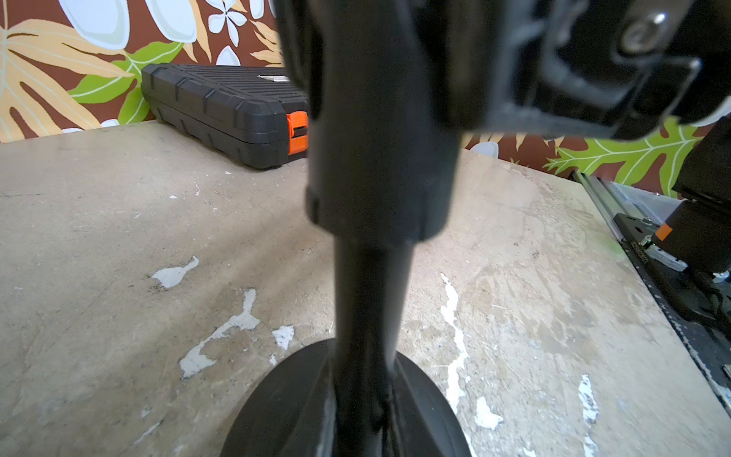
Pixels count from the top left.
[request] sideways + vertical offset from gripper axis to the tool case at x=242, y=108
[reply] 139 mm left; 67 mm up.
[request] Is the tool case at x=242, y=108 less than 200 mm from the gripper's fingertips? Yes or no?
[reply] No.
